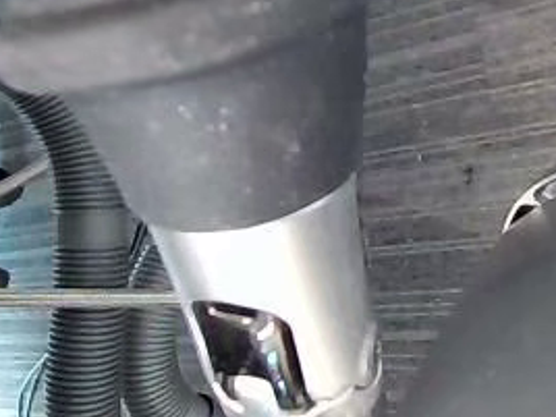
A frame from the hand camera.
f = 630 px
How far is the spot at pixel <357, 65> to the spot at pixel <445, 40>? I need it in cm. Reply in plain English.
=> The segment joining the spot at pixel <357, 65> and the spot at pixel <445, 40> has a length of 60.1 cm.
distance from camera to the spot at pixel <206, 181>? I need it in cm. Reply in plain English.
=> From the lens, the spot at pixel <206, 181> is about 6.1 cm away.
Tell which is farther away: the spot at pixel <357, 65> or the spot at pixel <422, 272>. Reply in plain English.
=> Between the spot at pixel <357, 65> and the spot at pixel <422, 272>, the greater distance from the camera belongs to the spot at pixel <422, 272>.
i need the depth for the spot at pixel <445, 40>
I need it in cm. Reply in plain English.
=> In this image, the depth of the spot at pixel <445, 40> is roughly 62.2 cm.
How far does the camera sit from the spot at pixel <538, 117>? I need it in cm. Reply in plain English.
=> The estimated depth of the spot at pixel <538, 117> from the camera is 59.0 cm.
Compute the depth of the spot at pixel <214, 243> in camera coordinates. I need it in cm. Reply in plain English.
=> The camera is separated from the spot at pixel <214, 243> by 6.5 cm.
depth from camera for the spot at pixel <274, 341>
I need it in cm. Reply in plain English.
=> The range from the camera to the spot at pixel <274, 341> is 7.1 cm.
